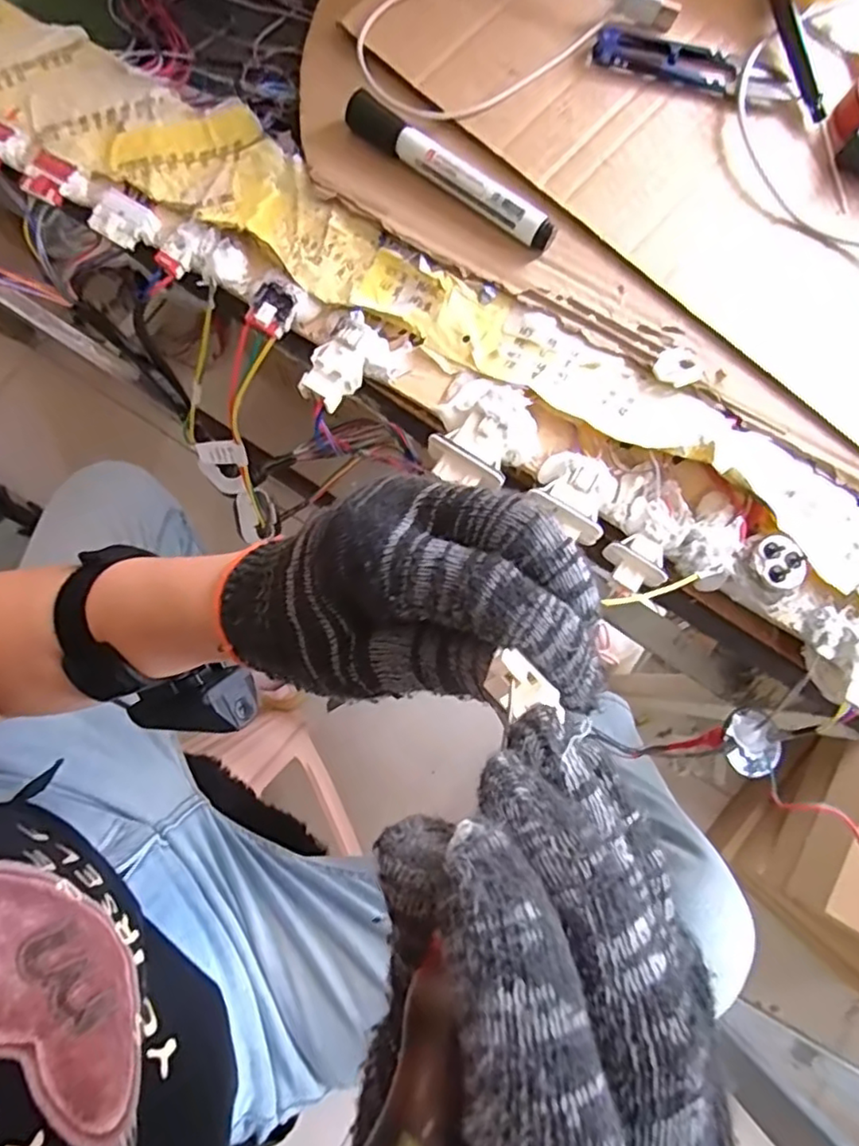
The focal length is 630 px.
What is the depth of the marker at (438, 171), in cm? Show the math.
Edge pixels: (347, 103), (551, 243)
Physical size across the view ≈ 13.5 cm
Apparent size = √((551 - 347)² + (243 - 103)²) = 247 px
Depth = focal length × physical size / apparent size = 630 × 13.5 / 247 = 34.4 cm
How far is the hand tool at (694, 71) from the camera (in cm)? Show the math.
Edge pixels: (594, 42), (796, 97)
Physical size across the view ≈ 12.3 cm
Apparent size = √((796 - 594)² + (97 - 42)²) = 209 px
Depth = focal length × physical size / apparent size = 630 × 12.3 / 209 = 37.1 cm
